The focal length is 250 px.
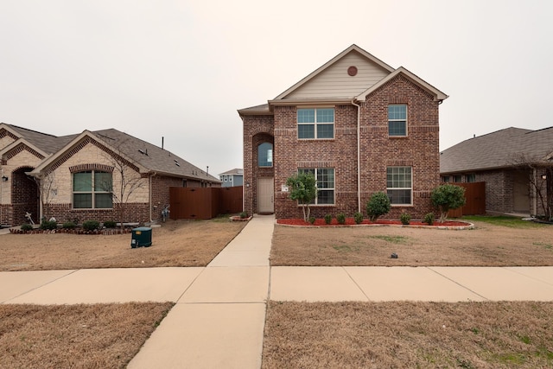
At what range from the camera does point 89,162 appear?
44.9 ft

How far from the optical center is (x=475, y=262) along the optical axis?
622cm

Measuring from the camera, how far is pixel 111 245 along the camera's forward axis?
9.05 m

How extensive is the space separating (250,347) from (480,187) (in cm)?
2130

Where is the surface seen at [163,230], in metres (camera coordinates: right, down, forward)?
(-5.61, 2.28, 12.64)

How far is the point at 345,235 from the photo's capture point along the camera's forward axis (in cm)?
980

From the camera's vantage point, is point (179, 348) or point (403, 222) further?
point (403, 222)

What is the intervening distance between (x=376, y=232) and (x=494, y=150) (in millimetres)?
16327

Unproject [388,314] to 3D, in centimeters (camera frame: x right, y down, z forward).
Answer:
(162, 188, 369)

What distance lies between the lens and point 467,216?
17.2m

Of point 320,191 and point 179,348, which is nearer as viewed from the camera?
point 179,348

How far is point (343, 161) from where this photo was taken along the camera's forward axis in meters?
14.1

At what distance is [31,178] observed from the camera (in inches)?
590

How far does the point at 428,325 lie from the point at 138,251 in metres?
7.65

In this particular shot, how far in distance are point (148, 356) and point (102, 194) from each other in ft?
45.1

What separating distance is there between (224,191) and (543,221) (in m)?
19.6

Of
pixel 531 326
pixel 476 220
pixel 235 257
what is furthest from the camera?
pixel 476 220

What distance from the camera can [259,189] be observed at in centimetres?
1759

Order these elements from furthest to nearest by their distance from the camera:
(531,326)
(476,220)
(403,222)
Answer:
(476,220)
(403,222)
(531,326)

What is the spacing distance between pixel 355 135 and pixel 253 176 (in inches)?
269

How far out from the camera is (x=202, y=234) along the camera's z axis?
10.4 m

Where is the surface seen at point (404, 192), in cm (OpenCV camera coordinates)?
(697, 42, 1381)

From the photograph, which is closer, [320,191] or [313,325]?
[313,325]
